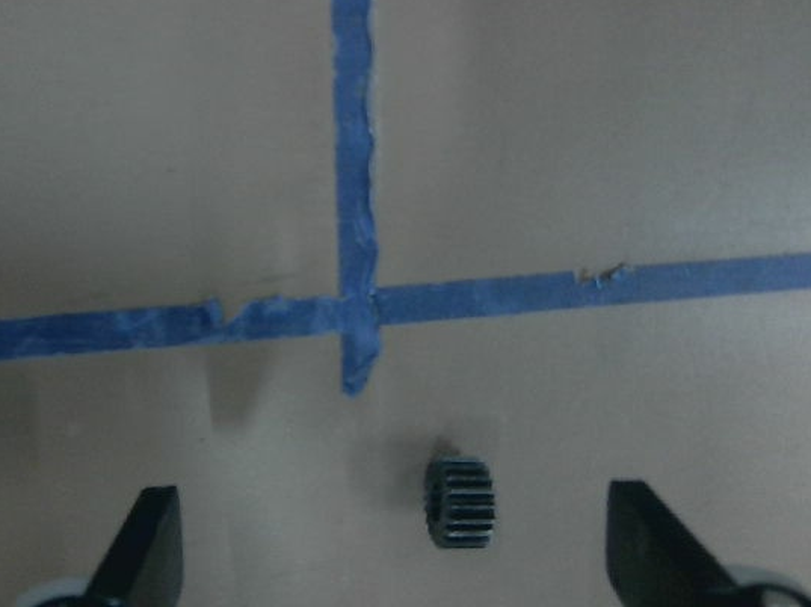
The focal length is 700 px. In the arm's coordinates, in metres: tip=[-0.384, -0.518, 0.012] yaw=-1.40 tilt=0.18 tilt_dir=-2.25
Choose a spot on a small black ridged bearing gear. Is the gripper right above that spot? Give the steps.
Small black ridged bearing gear: pixel (459, 497)
Going straight down, the gripper lands at: (375, 457)
Offset right in the image ≈ 0.019 m
Offset up in the image ≈ -0.004 m
Image right, in the arm's axes = (cos(yaw), sin(yaw)) = (cos(-1.40), sin(-1.40)) = (0.170, -0.985)
Image up, in the arm's axes = (-sin(yaw), cos(yaw)) = (0.985, 0.170)
Move = offset right * image right + offset up * image up = 0.019 * (0.170, -0.985) + (-0.004) * (0.985, 0.170) = (-0.001, -0.019) m
Target = tip + move = (-0.384, -0.518) + (-0.001, -0.019) = (-0.385, -0.537) m
Length of the move = sqrt((-0.001)^2 + (-0.019)^2) = 0.019 m
Lined up (within 0.02 m)? 0.019 < 0.02, so yes
